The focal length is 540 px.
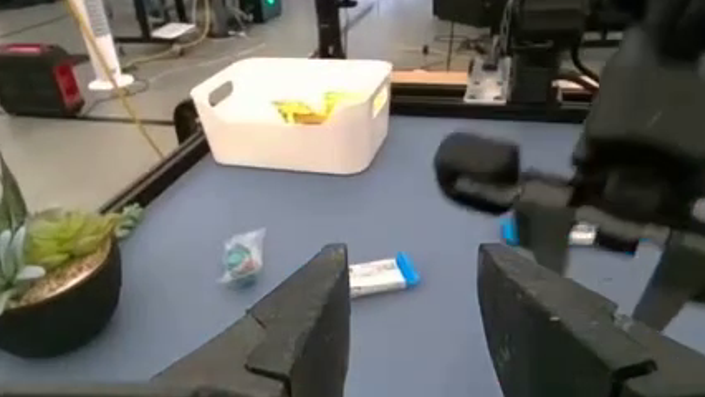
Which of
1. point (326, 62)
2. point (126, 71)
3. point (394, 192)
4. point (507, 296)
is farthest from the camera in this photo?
point (126, 71)

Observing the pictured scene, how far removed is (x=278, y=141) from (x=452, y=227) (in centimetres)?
20.1

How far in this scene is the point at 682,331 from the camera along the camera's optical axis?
0.334m

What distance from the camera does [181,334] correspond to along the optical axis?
0.370 metres

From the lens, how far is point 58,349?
0.352 m

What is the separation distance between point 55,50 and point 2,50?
37.0 cm

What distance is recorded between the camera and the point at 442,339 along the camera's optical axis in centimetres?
34.8

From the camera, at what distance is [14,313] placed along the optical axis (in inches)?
12.47

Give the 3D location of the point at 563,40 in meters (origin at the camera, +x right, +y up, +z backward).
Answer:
(0.237, 0.178, -0.592)

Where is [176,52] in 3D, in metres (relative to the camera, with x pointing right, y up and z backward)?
(-1.337, 1.113, -4.070)

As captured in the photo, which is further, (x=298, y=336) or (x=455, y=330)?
(x=455, y=330)

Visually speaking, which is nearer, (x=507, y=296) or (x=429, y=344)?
(x=507, y=296)

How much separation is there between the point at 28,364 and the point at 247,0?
4.697 metres

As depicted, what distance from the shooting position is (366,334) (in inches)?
14.03

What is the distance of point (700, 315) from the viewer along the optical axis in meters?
0.345

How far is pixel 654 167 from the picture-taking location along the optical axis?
0.729ft

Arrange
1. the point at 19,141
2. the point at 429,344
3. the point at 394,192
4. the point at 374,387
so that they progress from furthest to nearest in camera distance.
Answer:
the point at 19,141
the point at 394,192
the point at 429,344
the point at 374,387

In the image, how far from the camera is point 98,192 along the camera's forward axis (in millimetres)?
2294

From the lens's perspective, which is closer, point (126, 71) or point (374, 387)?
point (374, 387)

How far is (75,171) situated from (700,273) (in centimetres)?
268.5

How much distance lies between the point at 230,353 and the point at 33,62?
3.563 metres

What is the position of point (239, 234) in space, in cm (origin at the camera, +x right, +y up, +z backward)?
(-9.9, -3.1, -47.5)

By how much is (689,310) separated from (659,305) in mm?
159
